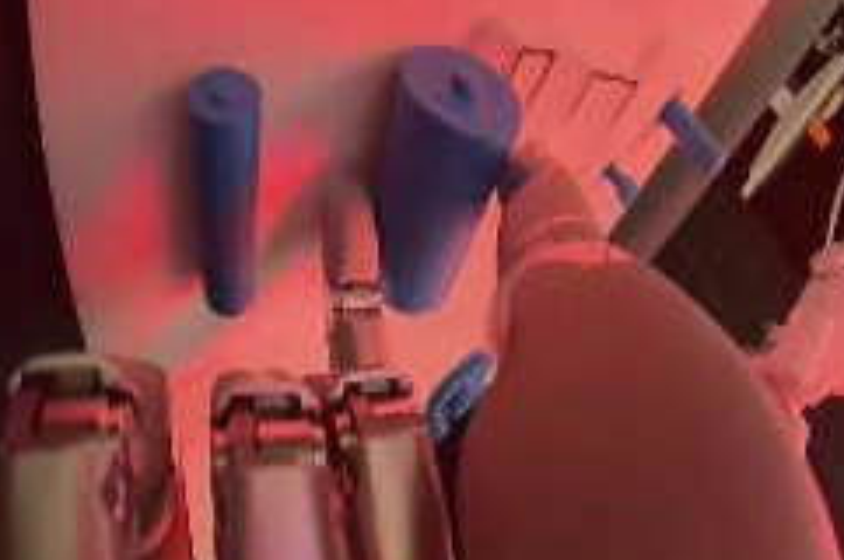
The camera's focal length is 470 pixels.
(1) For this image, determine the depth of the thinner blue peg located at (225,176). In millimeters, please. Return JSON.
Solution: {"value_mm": 84}
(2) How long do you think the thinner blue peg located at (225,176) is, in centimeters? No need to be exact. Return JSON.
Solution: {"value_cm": 5}
